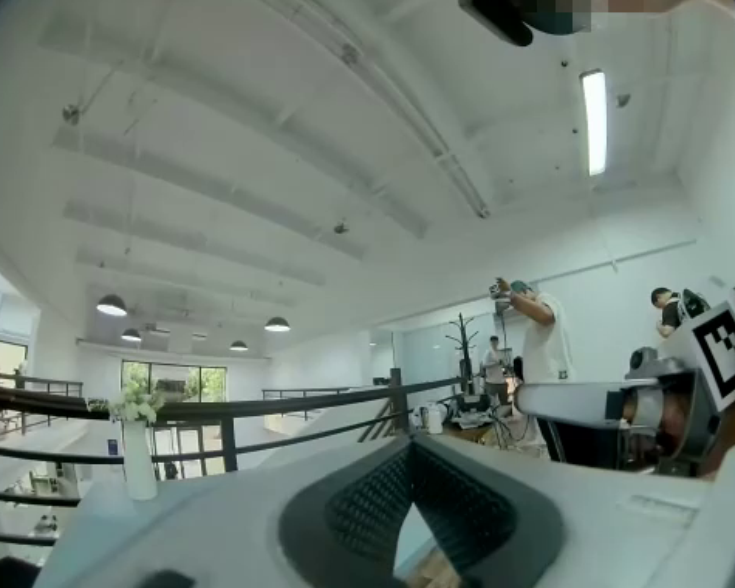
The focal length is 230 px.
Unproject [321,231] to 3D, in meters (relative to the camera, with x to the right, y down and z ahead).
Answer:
(-0.885, -1.186, 4.433)

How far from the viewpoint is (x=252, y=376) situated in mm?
6805

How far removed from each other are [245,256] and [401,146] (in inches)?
149.35

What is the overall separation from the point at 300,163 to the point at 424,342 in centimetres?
485.7

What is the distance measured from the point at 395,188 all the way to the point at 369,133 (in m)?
0.983

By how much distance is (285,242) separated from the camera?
462.7 centimetres

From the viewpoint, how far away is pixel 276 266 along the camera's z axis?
5250 millimetres

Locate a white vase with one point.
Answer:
(136, 458)

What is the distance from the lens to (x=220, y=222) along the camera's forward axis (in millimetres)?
3885

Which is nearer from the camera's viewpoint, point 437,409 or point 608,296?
point 437,409

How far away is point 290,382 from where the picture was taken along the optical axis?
6.308 metres

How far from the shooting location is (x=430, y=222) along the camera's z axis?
4.081m

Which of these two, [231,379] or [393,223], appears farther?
[231,379]

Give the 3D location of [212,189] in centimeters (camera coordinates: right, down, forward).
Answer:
(-236.2, -160.1, 321.9)

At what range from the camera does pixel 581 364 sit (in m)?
2.041

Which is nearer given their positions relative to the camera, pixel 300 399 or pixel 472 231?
pixel 300 399

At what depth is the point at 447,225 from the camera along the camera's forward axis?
4006 mm

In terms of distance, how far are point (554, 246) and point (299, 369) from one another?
6404 millimetres
